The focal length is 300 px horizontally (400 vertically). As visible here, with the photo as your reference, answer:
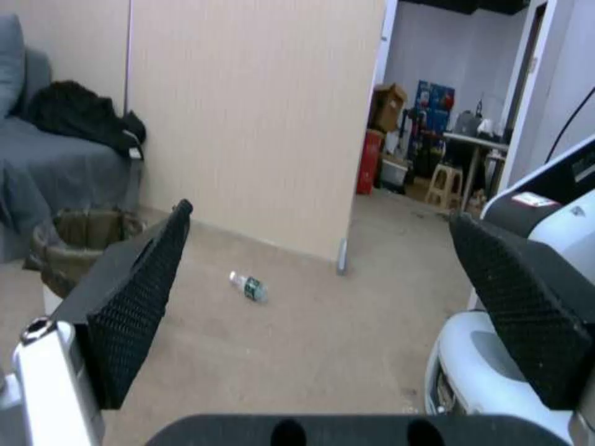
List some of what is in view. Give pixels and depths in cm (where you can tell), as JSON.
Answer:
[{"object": "trash bin", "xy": [74, 250], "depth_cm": 66.6}, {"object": "clear plastic bottle", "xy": [248, 287]}]

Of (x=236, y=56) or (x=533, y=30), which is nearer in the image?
(x=236, y=56)

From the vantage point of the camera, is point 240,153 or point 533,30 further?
point 533,30

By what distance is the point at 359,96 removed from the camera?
1558 mm

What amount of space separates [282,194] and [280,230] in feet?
0.507

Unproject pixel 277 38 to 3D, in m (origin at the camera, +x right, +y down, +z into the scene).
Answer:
(-0.112, -0.706, 1.541)

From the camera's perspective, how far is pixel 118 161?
1461mm

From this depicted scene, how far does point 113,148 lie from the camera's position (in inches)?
56.89

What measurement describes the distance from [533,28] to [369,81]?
212.24 inches

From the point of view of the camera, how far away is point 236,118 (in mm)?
1633

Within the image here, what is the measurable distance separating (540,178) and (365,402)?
61.1cm

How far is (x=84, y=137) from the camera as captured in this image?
142.7 centimetres

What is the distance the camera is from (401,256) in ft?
6.842

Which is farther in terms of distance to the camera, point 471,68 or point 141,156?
point 471,68

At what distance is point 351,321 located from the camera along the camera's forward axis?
4.027 feet

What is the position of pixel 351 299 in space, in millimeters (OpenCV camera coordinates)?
(234, 259, 1385)

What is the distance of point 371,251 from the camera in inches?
79.52

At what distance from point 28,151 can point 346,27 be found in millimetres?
1379
